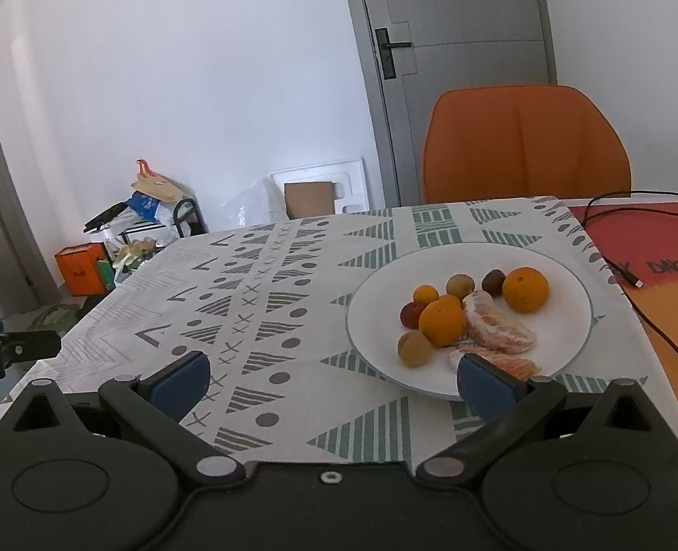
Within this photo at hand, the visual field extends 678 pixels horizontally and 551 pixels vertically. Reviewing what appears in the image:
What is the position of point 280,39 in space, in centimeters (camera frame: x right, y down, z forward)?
(-25.8, -105.2, 149.1)

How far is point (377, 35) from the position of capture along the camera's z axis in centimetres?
142.2

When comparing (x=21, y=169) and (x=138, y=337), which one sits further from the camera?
(x=21, y=169)

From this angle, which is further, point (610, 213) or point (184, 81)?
point (184, 81)

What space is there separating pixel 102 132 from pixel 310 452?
227.1cm

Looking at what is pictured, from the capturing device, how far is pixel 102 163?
192.3 cm

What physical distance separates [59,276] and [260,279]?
2.63m

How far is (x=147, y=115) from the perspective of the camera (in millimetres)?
1749

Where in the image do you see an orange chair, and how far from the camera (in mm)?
(523,141), 738 mm

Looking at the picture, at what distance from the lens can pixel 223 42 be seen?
152.3cm

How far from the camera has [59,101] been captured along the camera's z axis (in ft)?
5.71

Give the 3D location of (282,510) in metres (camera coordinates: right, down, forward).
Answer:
(-0.008, 0.034, 0.048)

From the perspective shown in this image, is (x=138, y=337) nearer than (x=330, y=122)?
Yes

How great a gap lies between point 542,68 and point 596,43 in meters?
0.44

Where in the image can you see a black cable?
(622, 271)

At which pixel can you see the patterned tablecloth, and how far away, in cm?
(278, 282), 44.5 cm

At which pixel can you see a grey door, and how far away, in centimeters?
[455, 49], 139.7 centimeters

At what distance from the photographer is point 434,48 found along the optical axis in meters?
1.41

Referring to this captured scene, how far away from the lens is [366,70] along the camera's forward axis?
1510 mm

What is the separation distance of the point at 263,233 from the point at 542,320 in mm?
444

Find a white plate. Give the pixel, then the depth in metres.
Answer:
(565, 292), 0.291 metres

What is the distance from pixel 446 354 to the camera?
29.7 cm
